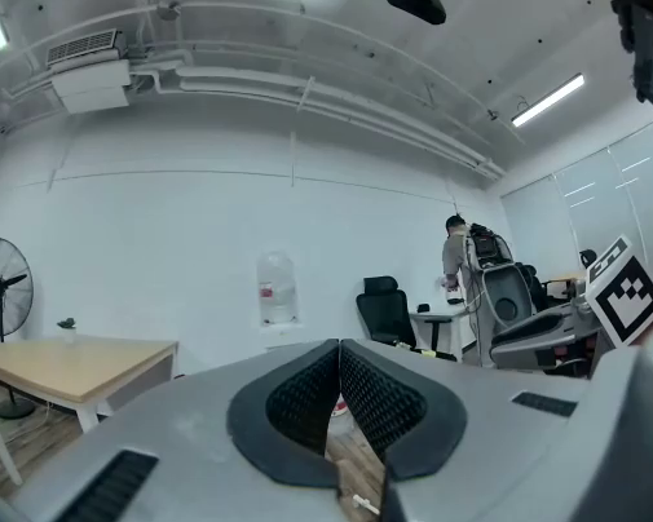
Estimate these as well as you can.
Which one is less deep in the scene, the point at column 420, row 93 or the point at column 239, row 140?
Answer:
The point at column 239, row 140.
What's the distance to the point at column 163, row 300 from the camera position in m?
Answer:
~1.18 metres.
distance from camera to the point at column 428, row 314 in m?
Answer:
~1.54 metres.
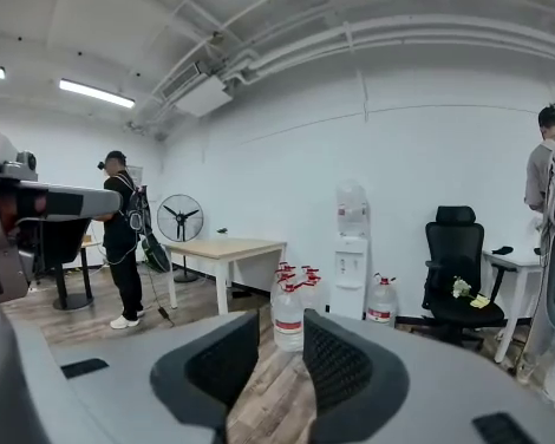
Which one is less deep in the scene, the point at column 330, row 187 or the point at column 258, row 142?
Answer:
The point at column 330, row 187.
What's the distance to the point at column 448, row 213 from the camera position in m?
Answer:
~1.13 metres.
distance from camera to the point at column 380, row 183 in m?
Answer:
~1.50 metres.
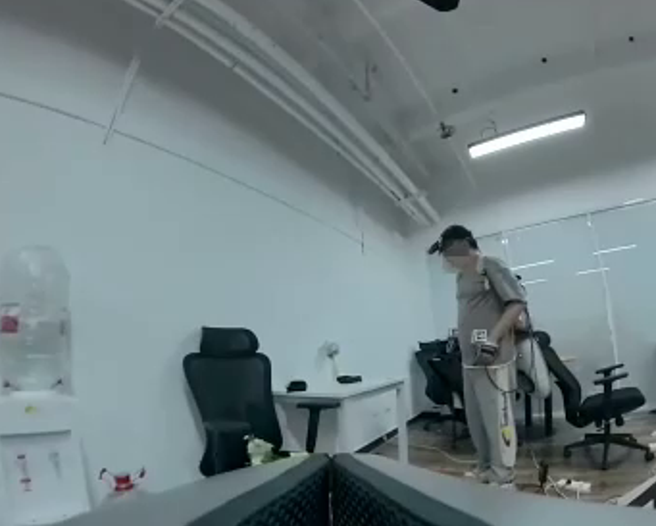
Which one is less deep in the scene, the point at column 447, row 203 or the point at column 406, row 205?
Answer:
The point at column 406, row 205.
What's the distance to the point at column 512, row 160 from the camera position in m?
Answer:
~3.55 metres.
distance from camera to the point at column 562, row 263 in m?
Answer:
~2.93 metres.
